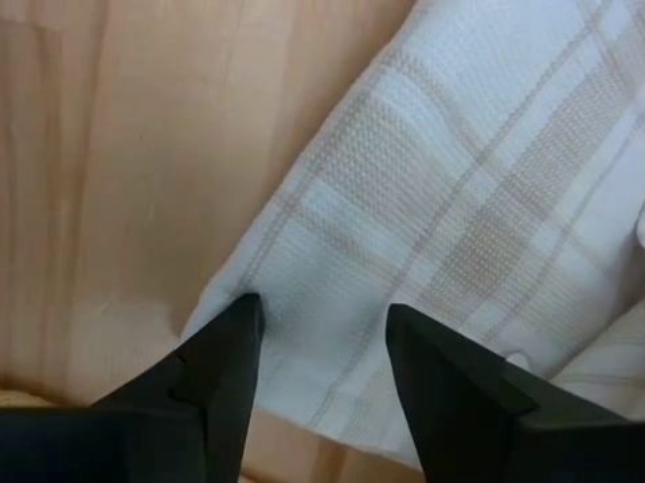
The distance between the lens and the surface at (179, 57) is 8 centimetres.
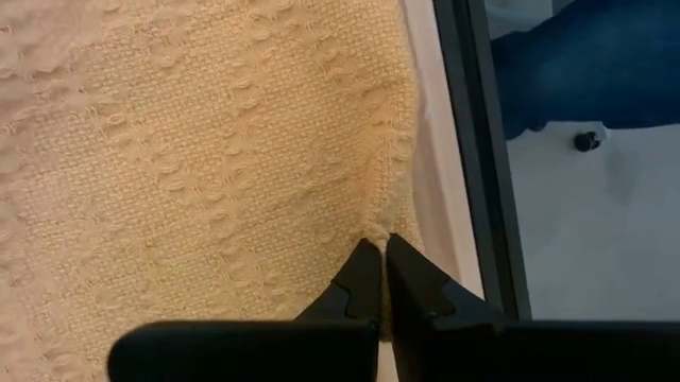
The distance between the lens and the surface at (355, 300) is 7 centimetres.
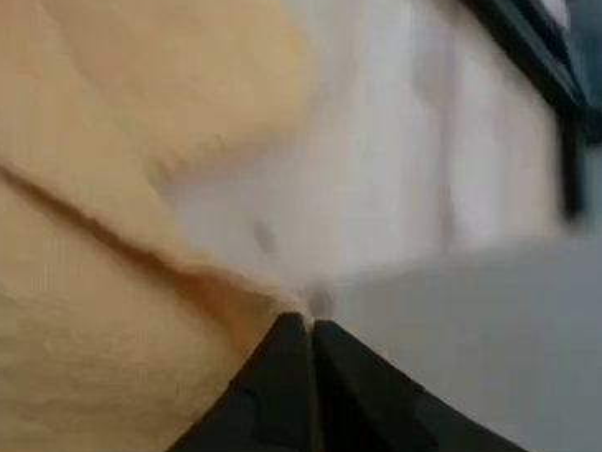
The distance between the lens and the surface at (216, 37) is 23 centimetres.
